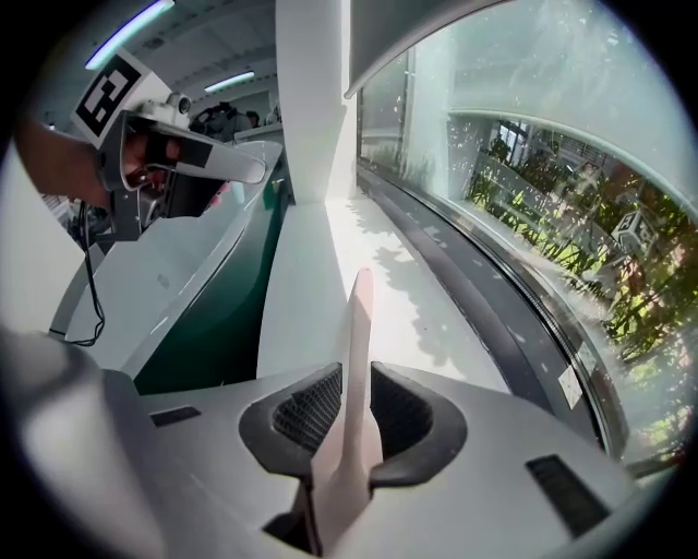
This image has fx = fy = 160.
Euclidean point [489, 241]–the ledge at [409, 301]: 20.2 centimeters
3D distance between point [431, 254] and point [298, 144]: 48.3 centimeters
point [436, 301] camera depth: 23.4 centimeters
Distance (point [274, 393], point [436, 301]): 23.8 centimeters
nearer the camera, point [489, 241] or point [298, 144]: Point [489, 241]
